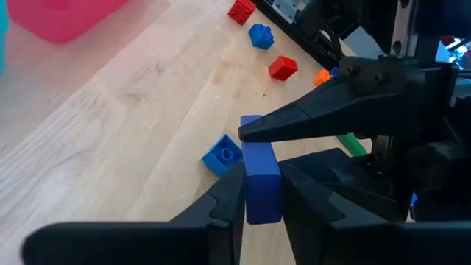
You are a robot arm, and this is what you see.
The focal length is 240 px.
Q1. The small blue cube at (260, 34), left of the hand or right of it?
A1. right

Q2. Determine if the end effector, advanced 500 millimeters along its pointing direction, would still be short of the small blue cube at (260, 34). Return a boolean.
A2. false

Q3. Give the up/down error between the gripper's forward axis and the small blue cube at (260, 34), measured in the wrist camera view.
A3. up by 77 millimeters

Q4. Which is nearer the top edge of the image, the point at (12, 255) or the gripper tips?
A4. the gripper tips

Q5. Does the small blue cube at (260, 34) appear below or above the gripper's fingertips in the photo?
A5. above

